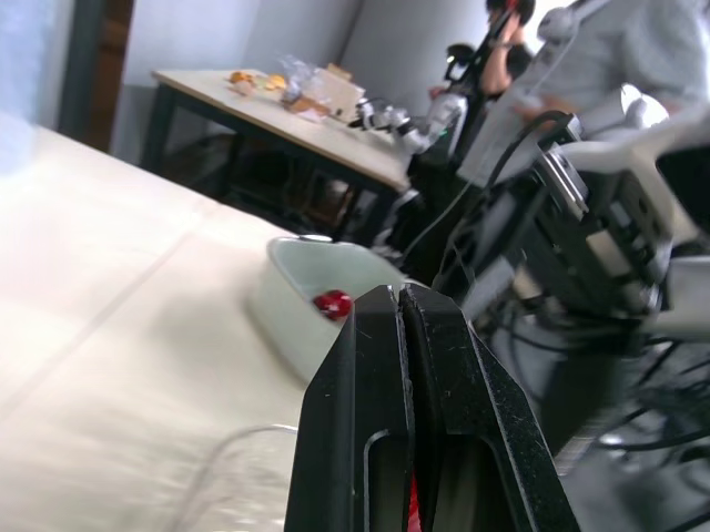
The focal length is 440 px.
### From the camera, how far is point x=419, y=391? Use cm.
6.5 cm.

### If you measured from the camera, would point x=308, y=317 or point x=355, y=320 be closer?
Point x=355, y=320.

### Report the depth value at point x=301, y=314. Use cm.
35.6 cm.

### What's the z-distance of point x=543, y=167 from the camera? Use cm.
15.7 cm.

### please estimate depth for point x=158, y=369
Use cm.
32.4 cm.

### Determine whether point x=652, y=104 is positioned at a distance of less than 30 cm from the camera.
Yes.

